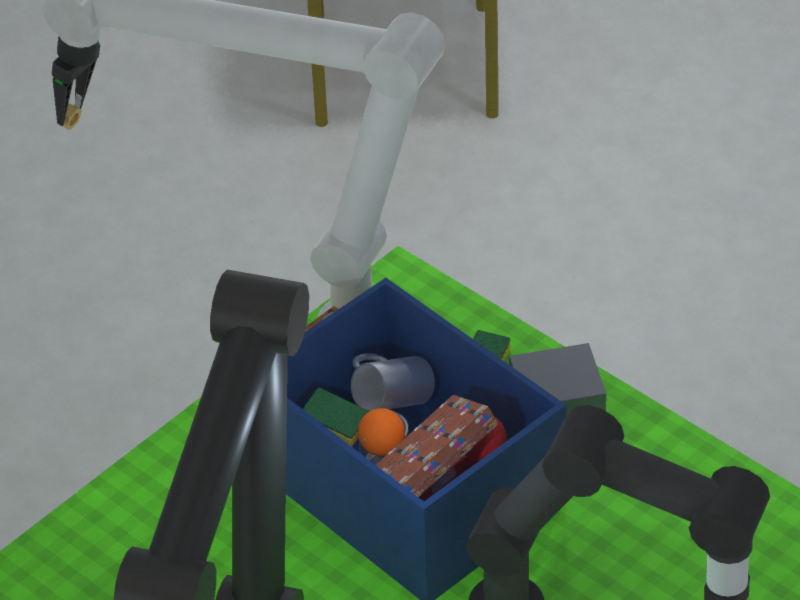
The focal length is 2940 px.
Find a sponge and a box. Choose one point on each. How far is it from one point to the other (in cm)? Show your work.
Sponge: pixel (336, 414), depth ≈ 456.2 cm
Box: pixel (438, 443), depth ≈ 442.4 cm
Gap in the image plane ≈ 16.1 cm
Depth gap = 456.2 − 442.4 = 13.8 cm
Distance = √(gap in the image plane² + depth gap²) = √(16.1² + 13.8²) = 21.2 cm
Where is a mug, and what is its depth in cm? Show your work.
Position in the image: (391, 382)
Opposite edges: (351, 382), (434, 382)
Size in the image = 434 − 351 = 83 px
Actual size ≈ 13.2 cm
Distance from the camera = focal length × actual size ÷ size in the image = 2940 × 13.2 ÷ 83 = 467.6 cm
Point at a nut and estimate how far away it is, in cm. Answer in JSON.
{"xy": [72, 116], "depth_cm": 484.2}
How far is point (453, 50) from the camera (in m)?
6.69
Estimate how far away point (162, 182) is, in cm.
639.6
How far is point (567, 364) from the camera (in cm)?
476.9
